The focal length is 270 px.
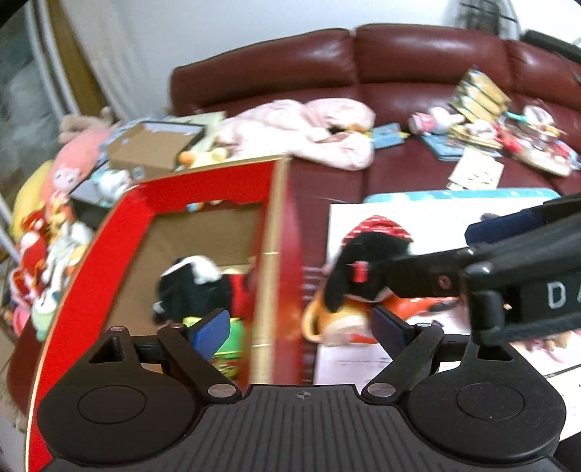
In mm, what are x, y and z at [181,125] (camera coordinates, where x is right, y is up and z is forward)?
(-456, 452, 880)

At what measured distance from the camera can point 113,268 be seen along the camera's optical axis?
1.067 ft

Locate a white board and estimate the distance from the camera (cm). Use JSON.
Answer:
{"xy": [435, 225], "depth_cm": 52.0}

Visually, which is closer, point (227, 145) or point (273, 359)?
point (273, 359)

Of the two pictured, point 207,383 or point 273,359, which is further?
point 273,359

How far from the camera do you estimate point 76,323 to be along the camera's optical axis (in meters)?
0.243

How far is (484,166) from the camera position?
644 mm

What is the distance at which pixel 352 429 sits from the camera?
0.047 m

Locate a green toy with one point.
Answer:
[232, 338]

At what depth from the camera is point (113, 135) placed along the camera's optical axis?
0.955 m

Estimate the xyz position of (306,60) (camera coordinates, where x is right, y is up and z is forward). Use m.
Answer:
(0.019, 0.764, 0.935)

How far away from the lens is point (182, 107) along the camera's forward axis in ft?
3.802

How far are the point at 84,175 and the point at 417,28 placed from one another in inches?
59.13

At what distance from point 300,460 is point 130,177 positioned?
100.2cm

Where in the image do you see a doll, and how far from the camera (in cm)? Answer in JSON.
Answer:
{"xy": [367, 269], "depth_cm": 31.2}

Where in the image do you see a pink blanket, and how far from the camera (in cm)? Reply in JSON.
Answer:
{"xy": [301, 127], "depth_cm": 90.9}

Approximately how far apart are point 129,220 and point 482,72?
4.227ft

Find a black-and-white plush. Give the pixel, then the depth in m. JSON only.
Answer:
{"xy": [196, 283], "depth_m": 0.381}

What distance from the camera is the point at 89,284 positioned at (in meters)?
0.278

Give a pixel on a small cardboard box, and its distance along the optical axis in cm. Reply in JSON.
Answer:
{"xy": [153, 149], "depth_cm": 81.2}

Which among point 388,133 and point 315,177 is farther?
point 388,133

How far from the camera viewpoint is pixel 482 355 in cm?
7.0

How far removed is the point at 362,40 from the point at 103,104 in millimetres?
1404
